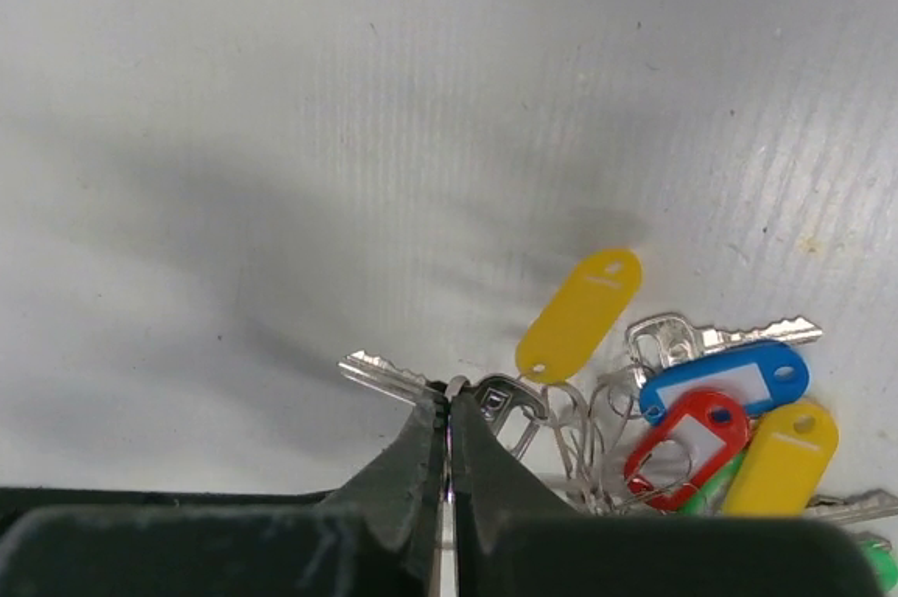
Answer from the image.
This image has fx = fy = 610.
Q: Suppose I rotate this shot 90° clockwise to make it portrait. Will the red-tagged key located at (707, 426) sit higher or lower in the frame than the silver key blade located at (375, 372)?
A: lower
Q: Suppose a gust pushed the red-tagged key located at (707, 426) rightward in the camera's view. Would that bring it nearer to the silver key blade side to side?
A: no
